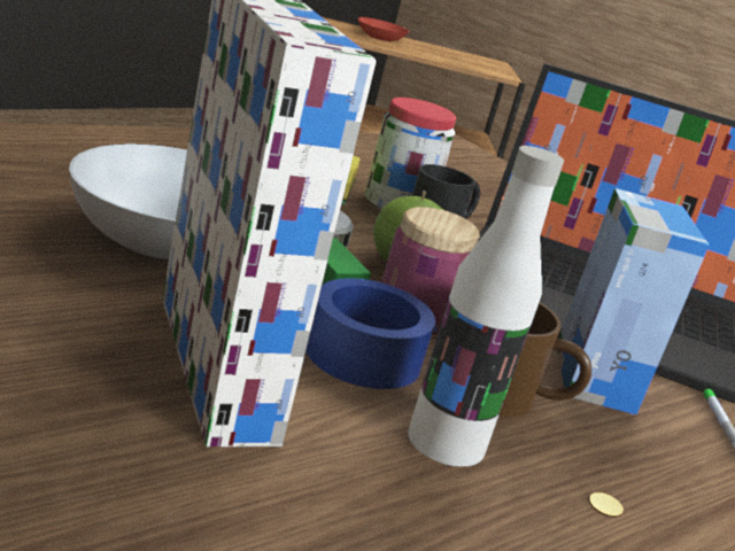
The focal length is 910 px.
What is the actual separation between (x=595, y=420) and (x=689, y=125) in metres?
0.473

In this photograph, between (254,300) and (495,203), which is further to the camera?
(495,203)

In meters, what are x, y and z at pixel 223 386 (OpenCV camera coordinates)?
(-0.094, 0.072, 0.591)

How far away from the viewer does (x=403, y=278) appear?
819 millimetres

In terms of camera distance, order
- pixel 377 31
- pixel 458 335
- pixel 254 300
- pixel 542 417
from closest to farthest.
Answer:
1. pixel 254 300
2. pixel 458 335
3. pixel 542 417
4. pixel 377 31

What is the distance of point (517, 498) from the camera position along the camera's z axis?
0.641m

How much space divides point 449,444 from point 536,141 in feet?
1.857

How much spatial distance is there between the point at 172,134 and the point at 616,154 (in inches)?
22.20

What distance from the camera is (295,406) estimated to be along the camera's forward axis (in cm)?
67.9

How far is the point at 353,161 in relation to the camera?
3.834 ft

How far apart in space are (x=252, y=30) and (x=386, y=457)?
307 mm

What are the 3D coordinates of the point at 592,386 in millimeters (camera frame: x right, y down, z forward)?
(195, 96, 789)

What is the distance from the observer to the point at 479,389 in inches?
24.90

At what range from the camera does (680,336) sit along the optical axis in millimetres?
949

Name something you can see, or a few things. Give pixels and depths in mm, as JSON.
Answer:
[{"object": "box", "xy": [260, 209], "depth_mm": 541}, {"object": "bottle", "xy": [486, 320], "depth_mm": 612}]

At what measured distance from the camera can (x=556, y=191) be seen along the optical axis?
3.639 ft

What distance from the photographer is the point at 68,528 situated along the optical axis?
0.512 metres

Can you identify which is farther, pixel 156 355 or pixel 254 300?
pixel 156 355
